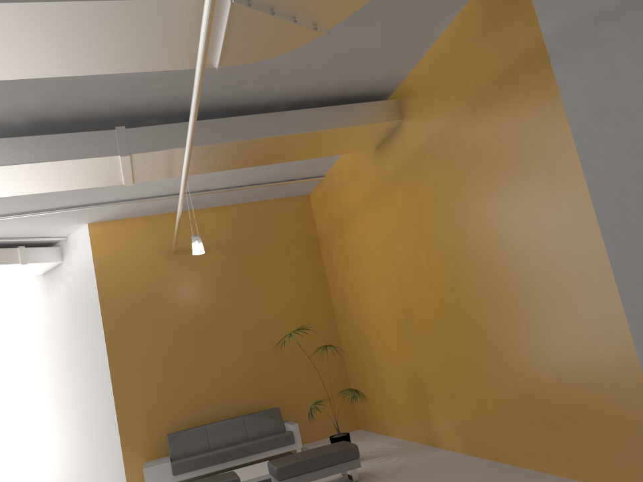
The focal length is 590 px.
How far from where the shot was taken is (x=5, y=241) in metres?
10.1

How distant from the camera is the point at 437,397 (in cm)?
753

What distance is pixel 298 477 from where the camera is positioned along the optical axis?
21.9 feet

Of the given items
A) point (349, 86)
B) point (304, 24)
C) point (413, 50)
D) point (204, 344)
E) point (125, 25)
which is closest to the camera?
point (125, 25)

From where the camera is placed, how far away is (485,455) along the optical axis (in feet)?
21.7

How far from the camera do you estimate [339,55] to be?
6.15 m

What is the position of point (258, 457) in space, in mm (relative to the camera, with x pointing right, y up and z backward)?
(-974, -3362, -9133)

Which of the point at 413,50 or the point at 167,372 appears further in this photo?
the point at 167,372

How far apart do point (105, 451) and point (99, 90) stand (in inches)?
263

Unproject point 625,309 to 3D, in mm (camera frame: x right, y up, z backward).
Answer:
(2264, -511, -4371)

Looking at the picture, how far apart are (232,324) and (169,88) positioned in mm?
5389

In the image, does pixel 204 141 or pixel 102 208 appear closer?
pixel 204 141

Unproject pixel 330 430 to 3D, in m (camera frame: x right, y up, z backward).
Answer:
(0.16, -3.40, -10.56)

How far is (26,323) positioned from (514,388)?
10.2 meters

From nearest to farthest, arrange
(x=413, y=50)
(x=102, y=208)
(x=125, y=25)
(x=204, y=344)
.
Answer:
(x=125, y=25) → (x=413, y=50) → (x=102, y=208) → (x=204, y=344)

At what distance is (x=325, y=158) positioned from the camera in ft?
31.1

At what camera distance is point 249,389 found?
33.9 ft

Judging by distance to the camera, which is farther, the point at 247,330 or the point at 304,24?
the point at 247,330

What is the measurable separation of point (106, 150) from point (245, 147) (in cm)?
153

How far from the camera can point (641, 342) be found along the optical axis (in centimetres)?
430

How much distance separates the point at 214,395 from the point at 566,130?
7.56m

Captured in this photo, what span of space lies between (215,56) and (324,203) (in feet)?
19.4

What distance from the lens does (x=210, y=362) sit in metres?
10.3
